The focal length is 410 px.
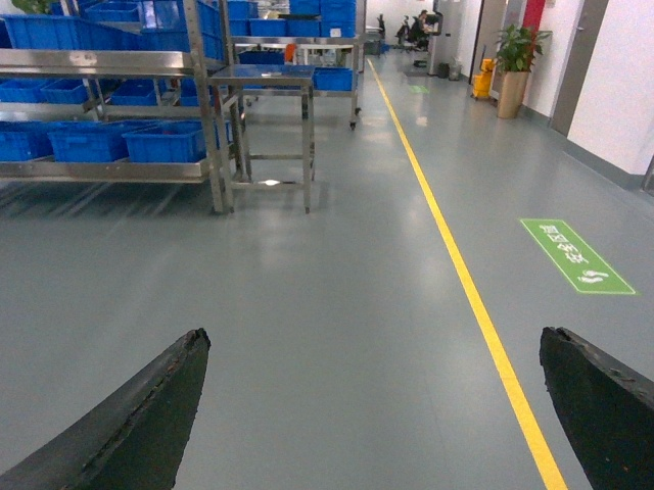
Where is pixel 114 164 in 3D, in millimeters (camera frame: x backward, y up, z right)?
(-2187, 480, -1176)

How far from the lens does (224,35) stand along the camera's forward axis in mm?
2533

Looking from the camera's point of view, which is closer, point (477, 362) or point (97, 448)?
point (97, 448)

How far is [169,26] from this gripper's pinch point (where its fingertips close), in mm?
2715

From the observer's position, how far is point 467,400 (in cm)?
131.8

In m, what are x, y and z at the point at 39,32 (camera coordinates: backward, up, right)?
(-1.945, 1.056, -1.401)

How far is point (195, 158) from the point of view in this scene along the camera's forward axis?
229.1 centimetres

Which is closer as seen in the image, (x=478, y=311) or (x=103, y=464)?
(x=103, y=464)

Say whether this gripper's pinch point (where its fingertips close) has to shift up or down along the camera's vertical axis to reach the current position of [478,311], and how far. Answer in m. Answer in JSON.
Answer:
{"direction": "down", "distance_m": 0.217}

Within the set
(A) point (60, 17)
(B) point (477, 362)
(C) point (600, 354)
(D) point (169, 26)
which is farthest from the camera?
(D) point (169, 26)

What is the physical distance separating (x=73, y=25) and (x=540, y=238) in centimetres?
258.9

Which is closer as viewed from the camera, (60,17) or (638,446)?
(638,446)

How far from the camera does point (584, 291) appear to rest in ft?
6.08

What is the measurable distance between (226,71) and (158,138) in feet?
1.85

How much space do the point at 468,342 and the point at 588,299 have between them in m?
0.67

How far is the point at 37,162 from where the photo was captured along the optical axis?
2188 millimetres

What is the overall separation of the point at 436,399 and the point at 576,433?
1.33 metres

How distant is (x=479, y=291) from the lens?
183.8 cm

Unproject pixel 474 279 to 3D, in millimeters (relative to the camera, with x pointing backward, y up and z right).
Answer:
(-1922, -116, 650)

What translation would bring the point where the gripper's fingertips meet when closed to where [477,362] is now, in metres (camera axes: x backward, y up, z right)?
(-1.358, -0.363, 0.496)

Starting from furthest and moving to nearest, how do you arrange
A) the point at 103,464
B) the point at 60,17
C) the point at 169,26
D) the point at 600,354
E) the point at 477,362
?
the point at 169,26 > the point at 60,17 > the point at 477,362 > the point at 600,354 > the point at 103,464

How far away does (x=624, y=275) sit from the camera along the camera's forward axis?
1.97 meters

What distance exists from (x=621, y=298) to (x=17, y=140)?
310.1 cm

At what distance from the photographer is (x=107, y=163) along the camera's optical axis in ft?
7.18

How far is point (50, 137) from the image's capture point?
217.6 cm

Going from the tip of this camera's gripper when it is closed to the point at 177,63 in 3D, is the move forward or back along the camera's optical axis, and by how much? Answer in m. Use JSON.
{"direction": "forward", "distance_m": 1.839}

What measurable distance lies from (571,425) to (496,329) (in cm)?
165.2
